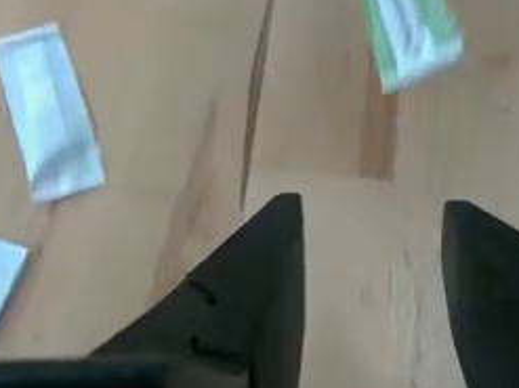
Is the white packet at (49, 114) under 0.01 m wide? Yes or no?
No
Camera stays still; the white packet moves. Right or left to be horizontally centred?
Right
